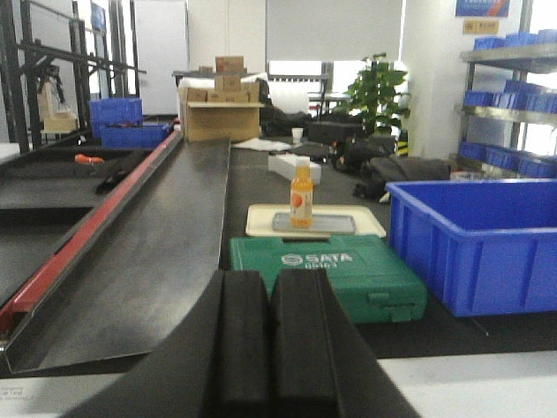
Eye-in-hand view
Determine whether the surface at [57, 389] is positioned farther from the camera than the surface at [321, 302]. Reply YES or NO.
YES
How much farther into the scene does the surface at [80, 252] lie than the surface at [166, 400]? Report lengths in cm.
Something like 89.3 centimetres.
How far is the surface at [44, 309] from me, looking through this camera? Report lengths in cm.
I'd estimate 74.6 centimetres.
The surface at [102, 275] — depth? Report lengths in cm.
90.8 centimetres or so.
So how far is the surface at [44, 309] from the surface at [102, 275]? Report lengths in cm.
approx 16.9 centimetres
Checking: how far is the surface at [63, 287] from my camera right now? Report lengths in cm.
About 82.7 centimetres from the camera.
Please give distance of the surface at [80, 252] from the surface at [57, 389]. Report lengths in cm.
Around 35.4 centimetres, point to point.
